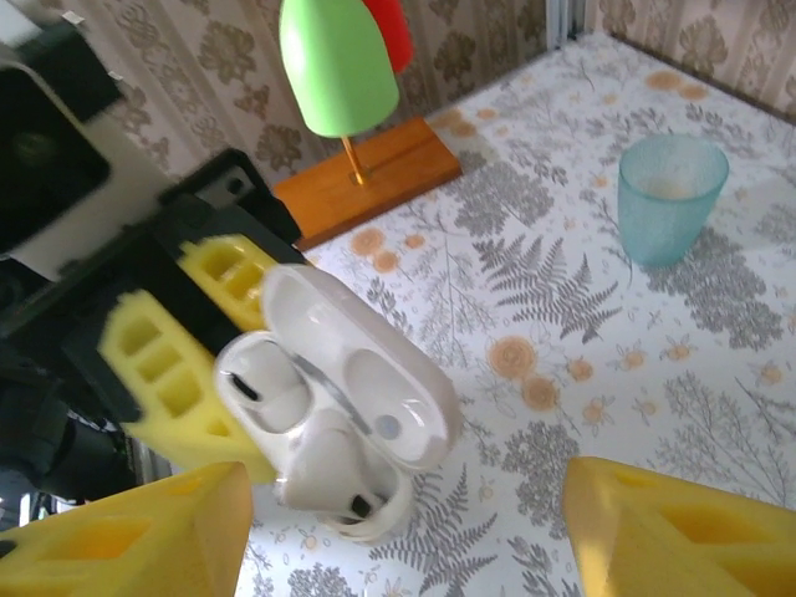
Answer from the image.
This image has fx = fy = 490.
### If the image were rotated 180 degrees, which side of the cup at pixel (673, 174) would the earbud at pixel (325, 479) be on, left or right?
Right

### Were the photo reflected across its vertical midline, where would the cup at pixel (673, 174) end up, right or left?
Left

